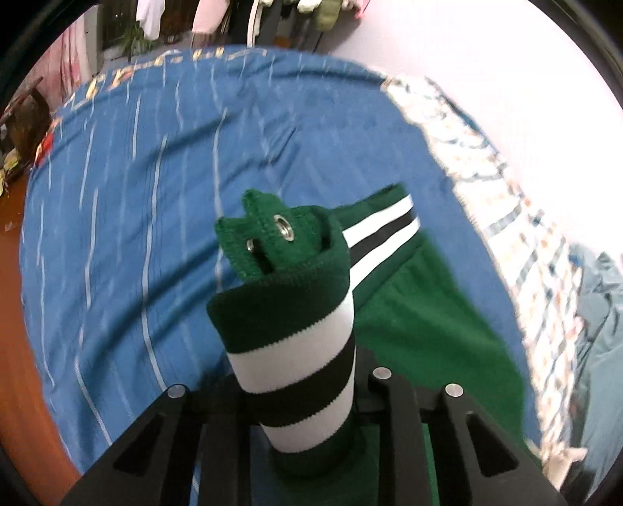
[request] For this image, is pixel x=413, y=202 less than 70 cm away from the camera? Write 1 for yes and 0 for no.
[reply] 1
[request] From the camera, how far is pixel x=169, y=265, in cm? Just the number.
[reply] 16.5
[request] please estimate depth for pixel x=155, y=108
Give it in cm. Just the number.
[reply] 21.8
